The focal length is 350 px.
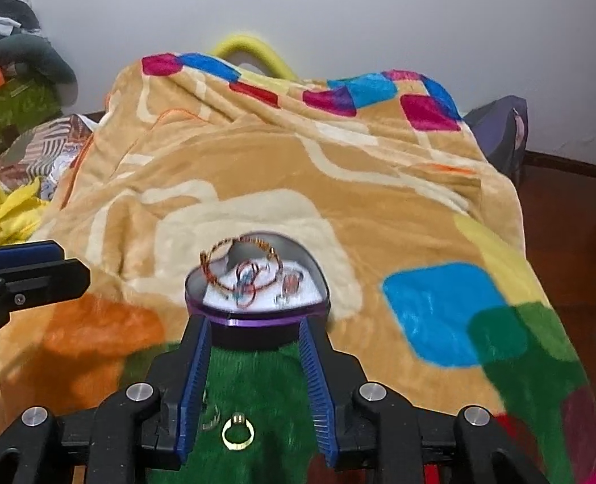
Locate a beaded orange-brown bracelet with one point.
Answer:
(225, 262)

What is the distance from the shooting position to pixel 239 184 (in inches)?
14.56

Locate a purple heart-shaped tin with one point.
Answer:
(259, 304)

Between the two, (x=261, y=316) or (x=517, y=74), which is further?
(x=517, y=74)

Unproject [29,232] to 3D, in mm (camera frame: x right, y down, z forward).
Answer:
(-459, -17, 477)

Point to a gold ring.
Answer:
[239, 433]

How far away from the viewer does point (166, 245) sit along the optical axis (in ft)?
1.034

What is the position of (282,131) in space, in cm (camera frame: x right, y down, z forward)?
(-1.8, -14.2, 43.8)

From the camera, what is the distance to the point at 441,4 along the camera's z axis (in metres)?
1.080

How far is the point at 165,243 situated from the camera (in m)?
0.318

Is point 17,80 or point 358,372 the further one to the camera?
point 17,80

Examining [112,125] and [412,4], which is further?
[412,4]

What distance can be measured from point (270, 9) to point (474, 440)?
148.8 centimetres

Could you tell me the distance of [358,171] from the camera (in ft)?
1.286

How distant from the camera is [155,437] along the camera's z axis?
62 millimetres

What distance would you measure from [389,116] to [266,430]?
2.089ft

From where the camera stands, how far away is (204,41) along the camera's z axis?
1.286m

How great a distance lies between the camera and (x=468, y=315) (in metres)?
0.250

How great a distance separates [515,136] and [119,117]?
1.344 m

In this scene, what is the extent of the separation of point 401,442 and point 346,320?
19.2 cm
